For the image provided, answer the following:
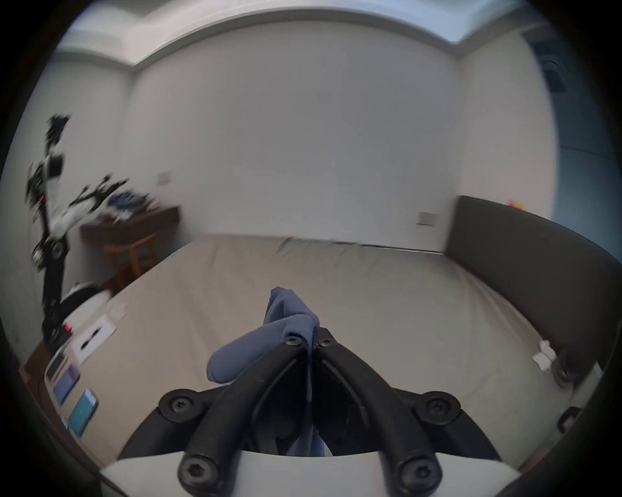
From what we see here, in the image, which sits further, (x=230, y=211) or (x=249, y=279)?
(x=230, y=211)

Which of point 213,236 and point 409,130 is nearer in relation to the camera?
point 409,130

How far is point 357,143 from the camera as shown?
42.84 inches

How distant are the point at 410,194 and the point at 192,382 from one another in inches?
60.52

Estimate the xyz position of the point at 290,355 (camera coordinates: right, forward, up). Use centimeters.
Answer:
(-1.0, 7.8, -5.1)

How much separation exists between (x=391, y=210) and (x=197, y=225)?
152.2 centimetres

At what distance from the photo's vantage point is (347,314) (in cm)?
63.7

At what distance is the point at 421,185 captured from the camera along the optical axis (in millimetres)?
1164

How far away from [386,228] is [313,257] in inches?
24.31

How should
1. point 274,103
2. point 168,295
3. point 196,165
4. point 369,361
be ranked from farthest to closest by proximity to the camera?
point 196,165 > point 274,103 > point 168,295 > point 369,361

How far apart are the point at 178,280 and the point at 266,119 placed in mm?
1131

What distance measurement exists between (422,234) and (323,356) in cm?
151.6

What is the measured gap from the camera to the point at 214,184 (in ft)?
3.959

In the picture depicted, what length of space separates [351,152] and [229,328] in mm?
1206

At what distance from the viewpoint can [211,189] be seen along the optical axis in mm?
1218

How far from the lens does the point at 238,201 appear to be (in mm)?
1251

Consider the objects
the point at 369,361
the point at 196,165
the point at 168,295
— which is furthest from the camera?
the point at 196,165

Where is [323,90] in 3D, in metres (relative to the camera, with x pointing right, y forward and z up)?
(0.085, 0.950, 1.083)

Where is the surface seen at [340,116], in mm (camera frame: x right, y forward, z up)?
(194, 1020, 892)

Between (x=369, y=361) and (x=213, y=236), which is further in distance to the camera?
(x=213, y=236)

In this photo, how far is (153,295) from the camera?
1.915ft

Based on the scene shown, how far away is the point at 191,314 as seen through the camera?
543 mm

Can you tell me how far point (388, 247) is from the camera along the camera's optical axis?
1352 mm
